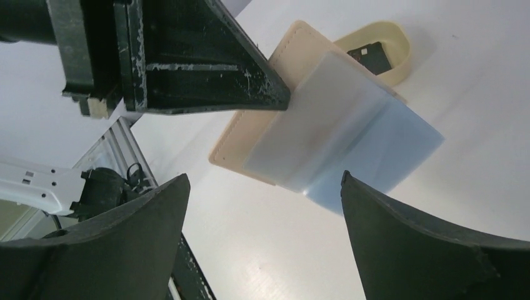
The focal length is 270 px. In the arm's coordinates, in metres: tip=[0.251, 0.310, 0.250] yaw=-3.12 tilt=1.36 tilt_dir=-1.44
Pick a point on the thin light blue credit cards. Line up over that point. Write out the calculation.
Thin light blue credit cards: pixel (369, 144)
Going straight down, the gripper lands at: (352, 235)
Error right in the image ≈ 0.053 m
Error up in the image ≈ 0.034 m
Image right, in the arm's axes = (cos(yaw), sin(yaw)) = (cos(-3.12), sin(-3.12)) = (-1.000, -0.022)
Image up, in the arm's axes = (-sin(yaw), cos(yaw)) = (0.022, -1.000)
Move = error right * image right + error up * image up = 0.053 * (-1.000, -0.022) + 0.034 * (0.022, -1.000) = (-0.052, -0.035) m
Target = tip + move = (0.251, 0.310) + (-0.052, -0.035) = (0.199, 0.275) m
Distance to move = sqrt((-0.052)^2 + (-0.035)^2) = 0.063 m
Already lined up (within 0.02 m)? 0.063 >= 0.02, so no
